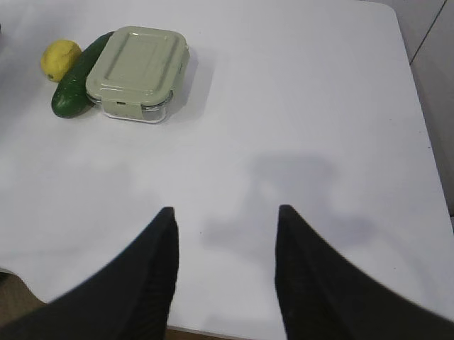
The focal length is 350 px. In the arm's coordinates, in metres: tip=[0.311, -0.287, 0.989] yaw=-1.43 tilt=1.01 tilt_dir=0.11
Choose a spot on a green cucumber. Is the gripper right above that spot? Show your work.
Green cucumber: pixel (69, 100)
Where the gripper would land: (212, 326)
Gap right in the picture ≈ -0.176 m
Gap up in the picture ≈ 0.254 m
Picture right, in the arm's axes = (cos(yaw), sin(yaw)) = (cos(-1.43), sin(-1.43)) = (0.140, -0.990)
Picture up, in the arm's axes = (-sin(yaw), cos(yaw)) = (0.990, 0.140)
Move = gap right × picture right + gap up × picture up = -0.176 × (0.140, -0.990) + 0.254 × (0.990, 0.140) = (0.227, 0.210) m
Target = tip + move = (0.311, -0.287) + (0.227, 0.210) = (0.538, -0.077) m
Length of the move = √(0.227² + 0.210²) = 0.309 m
Lined up (within 0.02 m)? 0.309 ≥ 0.02, so no
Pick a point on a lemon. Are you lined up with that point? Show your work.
Lemon: pixel (62, 53)
Where the gripper would land: (212, 326)
Gap right in the picture ≈ -0.201 m
Gap up in the picture ≈ 0.330 m
Picture right, in the arm's axes = (cos(yaw), sin(yaw)) = (cos(-1.43), sin(-1.43)) = (0.140, -0.990)
Picture up, in the arm's axes = (-sin(yaw), cos(yaw)) = (0.990, 0.140)
Move = gap right × picture right + gap up × picture up = -0.201 × (0.140, -0.990) + 0.330 × (0.990, 0.140) = (0.299, 0.245) m
Target = tip + move = (0.311, -0.287) + (0.299, 0.245) = (0.610, -0.042) m
Length of the move = √(0.299² + 0.245²) = 0.387 m
Lined up (within 0.02 m)? 0.387 ≥ 0.02, so no
